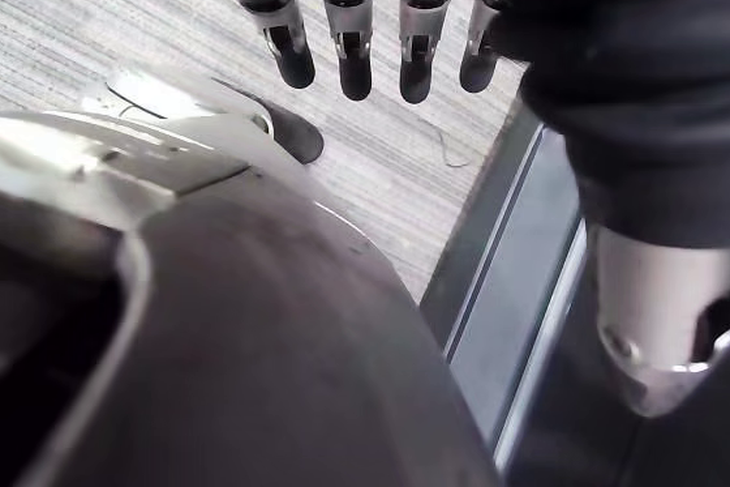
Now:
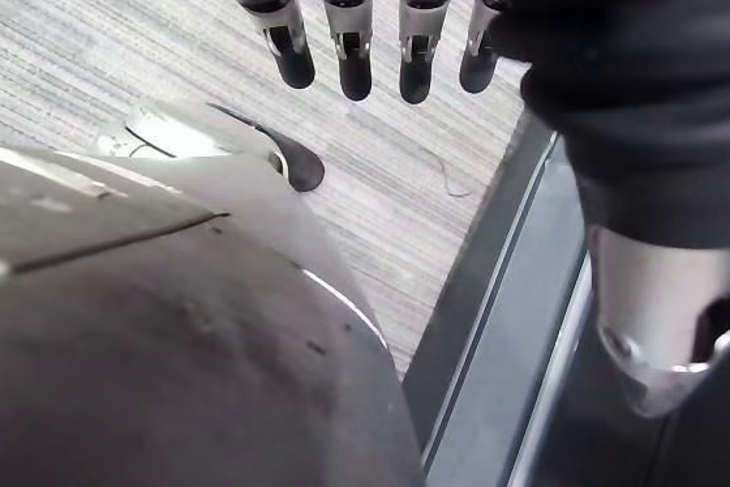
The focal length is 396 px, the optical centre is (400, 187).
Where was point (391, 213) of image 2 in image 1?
[391, 183]
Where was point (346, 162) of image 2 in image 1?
[345, 134]
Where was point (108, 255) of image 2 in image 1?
moved
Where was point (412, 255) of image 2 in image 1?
[411, 224]
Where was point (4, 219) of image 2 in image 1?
moved
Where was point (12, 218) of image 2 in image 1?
moved
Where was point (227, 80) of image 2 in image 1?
[225, 52]
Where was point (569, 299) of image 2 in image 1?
[563, 264]
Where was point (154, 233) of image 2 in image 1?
moved
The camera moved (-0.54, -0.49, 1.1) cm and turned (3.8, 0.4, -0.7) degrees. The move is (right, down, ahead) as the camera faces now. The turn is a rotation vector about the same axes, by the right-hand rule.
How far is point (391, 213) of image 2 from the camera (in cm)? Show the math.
In image 1: (391, 183)
Lens distortion: small
With the camera's turn undone = (391, 183) rotated by (-3.8, -0.4, 0.7) degrees = (388, 209)
Disparity in y = 209 - 213 = -4 px, too small to triangulate
Depth: about 59.9 cm
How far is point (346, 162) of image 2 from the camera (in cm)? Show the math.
In image 1: (345, 134)
Lens distortion: small
With the camera's turn undone = (345, 134) rotated by (-3.8, -0.4, 0.7) degrees = (343, 160)
Disparity in x = 343 - 346 = -3 px, too small to triangulate
Depth: about 58.8 cm
